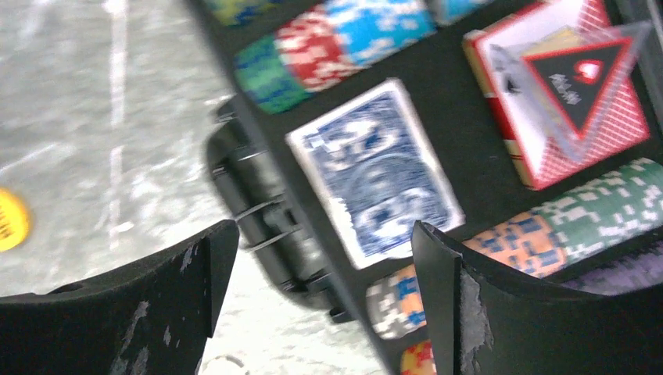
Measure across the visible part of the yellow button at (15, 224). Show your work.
Real span ≈ 4.1 cm
Endpoints: (15, 195), (15, 246)
Apparent span = 246 - 195 = 51 px
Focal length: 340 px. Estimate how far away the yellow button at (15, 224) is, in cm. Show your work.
Depth = focal length × real span / apparent span = 340 × 4.1 / 51 = 27.3 cm
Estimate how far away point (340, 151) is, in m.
0.188
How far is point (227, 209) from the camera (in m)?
0.241
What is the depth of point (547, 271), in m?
0.187
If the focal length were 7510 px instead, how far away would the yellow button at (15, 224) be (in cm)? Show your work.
Depth = focal length × real span / apparent span = 7510 × 4.1 / 51 = 603.7 cm
